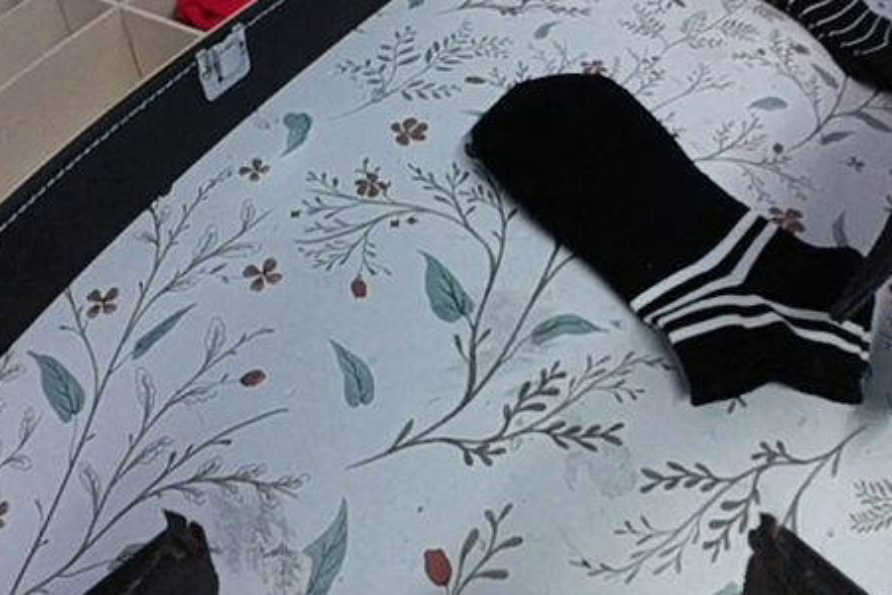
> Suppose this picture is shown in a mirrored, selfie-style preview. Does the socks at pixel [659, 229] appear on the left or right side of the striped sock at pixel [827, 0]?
right
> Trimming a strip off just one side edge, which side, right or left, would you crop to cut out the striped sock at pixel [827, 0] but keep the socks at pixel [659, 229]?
right
